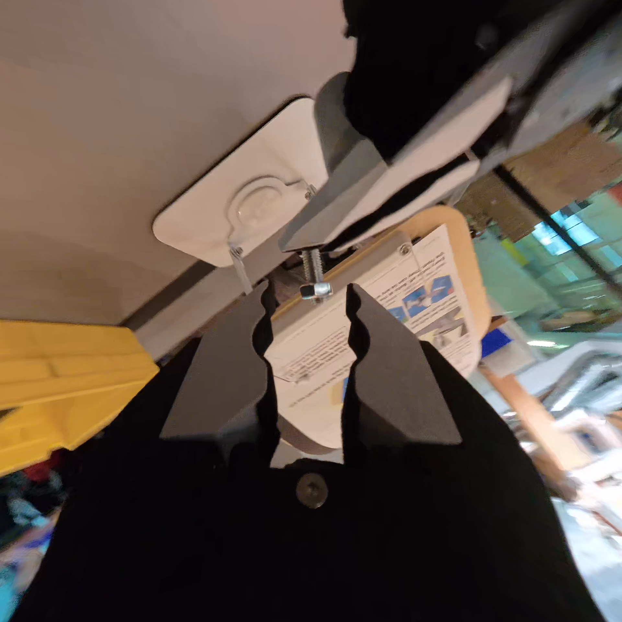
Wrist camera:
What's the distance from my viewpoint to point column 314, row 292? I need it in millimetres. 136 mm
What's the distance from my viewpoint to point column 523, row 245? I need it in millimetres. 4354 mm
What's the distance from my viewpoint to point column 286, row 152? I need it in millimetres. 298 mm
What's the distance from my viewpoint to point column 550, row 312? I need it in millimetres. 4167 mm
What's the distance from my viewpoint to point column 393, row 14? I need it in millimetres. 79 mm
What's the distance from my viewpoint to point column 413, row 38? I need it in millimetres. 78 mm
